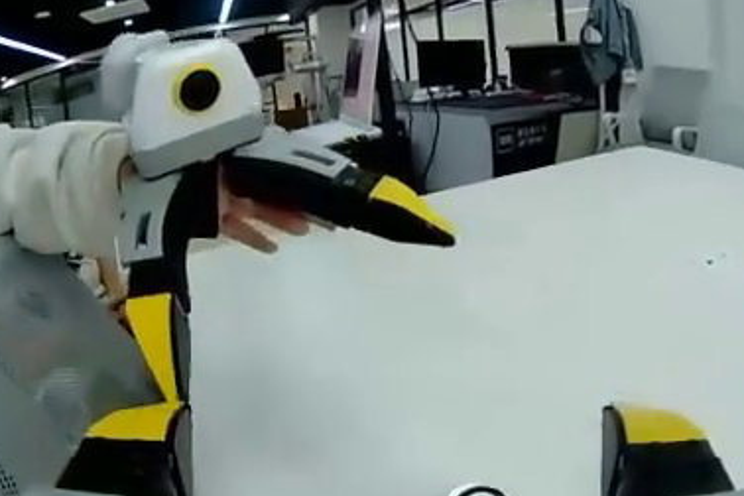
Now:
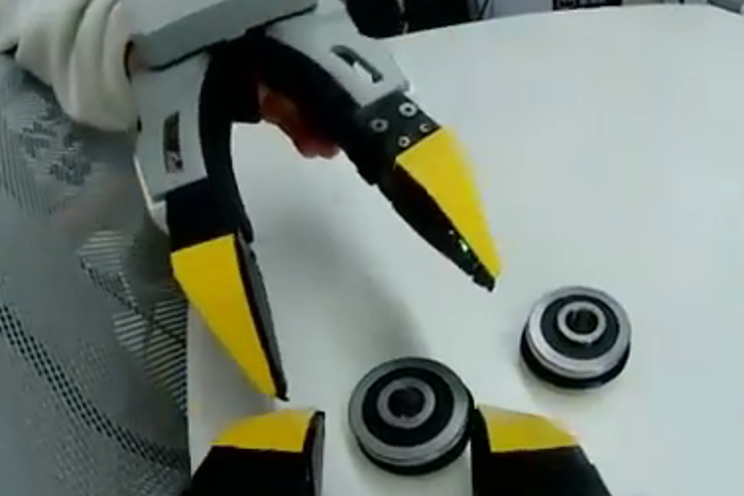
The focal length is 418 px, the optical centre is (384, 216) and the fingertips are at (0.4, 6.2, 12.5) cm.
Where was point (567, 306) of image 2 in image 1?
out of view
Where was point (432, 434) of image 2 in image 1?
out of view
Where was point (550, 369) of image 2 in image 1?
out of view
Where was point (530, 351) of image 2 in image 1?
out of view
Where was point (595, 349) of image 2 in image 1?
out of view
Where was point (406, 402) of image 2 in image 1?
out of view
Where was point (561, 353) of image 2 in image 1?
out of view
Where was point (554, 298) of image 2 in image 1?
[461, 491]
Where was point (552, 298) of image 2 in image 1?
[460, 491]
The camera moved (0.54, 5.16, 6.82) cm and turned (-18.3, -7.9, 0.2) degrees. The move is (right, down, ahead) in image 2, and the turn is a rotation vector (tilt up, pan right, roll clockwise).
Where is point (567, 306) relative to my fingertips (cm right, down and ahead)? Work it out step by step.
Same point in image 1: out of view, so can't triangulate
Estimated depth ≈ 14.9 cm
Right of the camera ≈ 7.1 cm
Down from the camera ≈ 3.5 cm
Offset = (right, down, depth) - fingertips = (7.1, 3.5, 14.9) - (0.4, 6.2, 12.5) = (6.7, -2.7, 2.4) cm
Is that point where the fingertips would close? no
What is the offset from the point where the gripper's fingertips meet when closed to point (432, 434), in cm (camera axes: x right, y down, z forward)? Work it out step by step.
Same point in image 1: out of view, so can't triangulate
Estimated depth ≈ 12.2 cm
Right of the camera ≈ 1.5 cm
Down from the camera ≈ 7.1 cm
Offset = (right, down, depth) - fingertips = (1.5, 7.1, 12.2) - (0.4, 6.2, 12.5) = (1.1, 0.9, -0.3) cm
Is that point where the fingertips would close? yes
